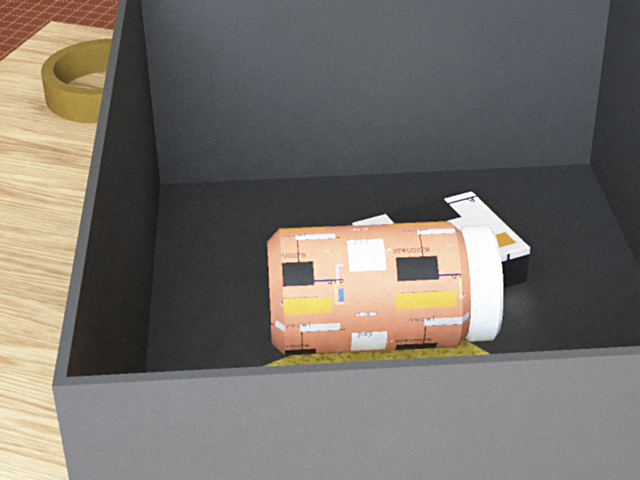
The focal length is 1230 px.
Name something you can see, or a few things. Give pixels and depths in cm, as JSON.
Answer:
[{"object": "jar", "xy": [383, 287], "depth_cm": 57.1}]

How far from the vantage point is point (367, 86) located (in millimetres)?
794

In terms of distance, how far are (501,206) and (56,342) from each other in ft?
0.971

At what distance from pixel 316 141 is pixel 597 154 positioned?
187 millimetres

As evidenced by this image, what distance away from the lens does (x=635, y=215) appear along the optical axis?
0.740 meters

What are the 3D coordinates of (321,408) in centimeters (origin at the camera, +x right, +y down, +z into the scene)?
(0.1, 5.7, 41.8)

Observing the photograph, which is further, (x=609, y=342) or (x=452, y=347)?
(x=609, y=342)

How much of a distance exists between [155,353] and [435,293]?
0.602 feet

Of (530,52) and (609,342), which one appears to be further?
(530,52)

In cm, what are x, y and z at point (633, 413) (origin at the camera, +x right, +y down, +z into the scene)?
(10.9, 6.0, 42.9)

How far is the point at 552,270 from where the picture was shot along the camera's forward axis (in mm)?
737

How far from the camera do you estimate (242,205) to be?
0.802 meters

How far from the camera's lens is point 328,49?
777 mm

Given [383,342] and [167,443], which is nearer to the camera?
[167,443]

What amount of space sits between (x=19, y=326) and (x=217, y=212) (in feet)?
0.507

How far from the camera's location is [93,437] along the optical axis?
419 mm

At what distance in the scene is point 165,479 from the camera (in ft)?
1.417

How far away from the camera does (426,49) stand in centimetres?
78.2
